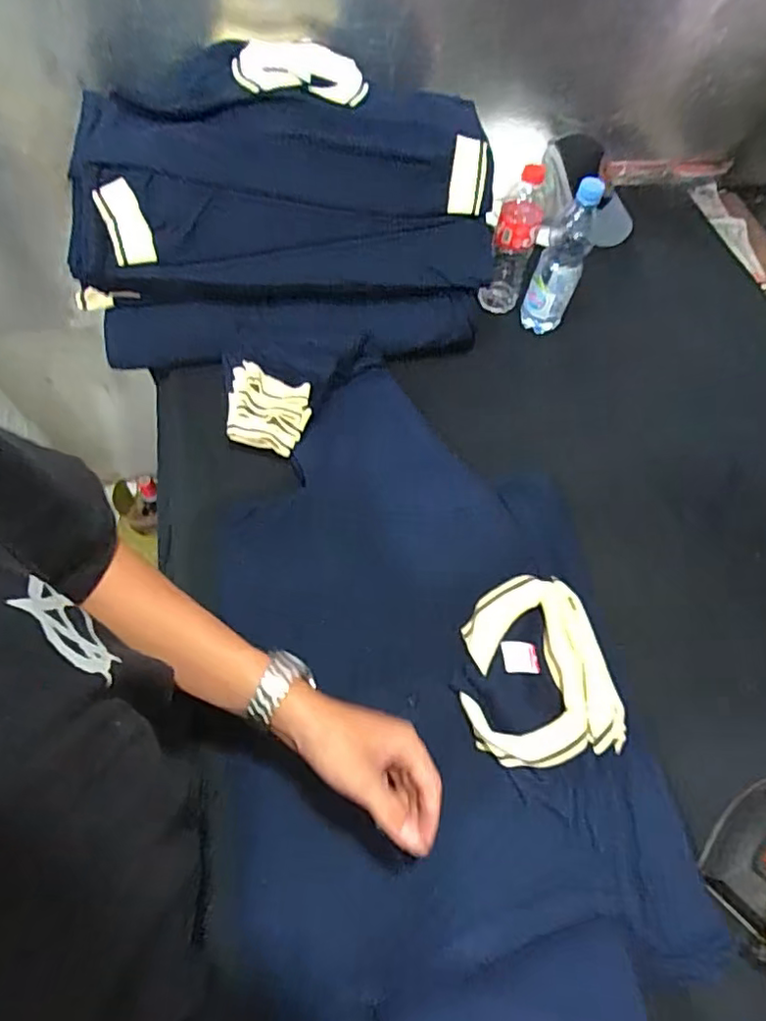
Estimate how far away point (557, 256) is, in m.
0.93
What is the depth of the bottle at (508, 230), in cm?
98.8
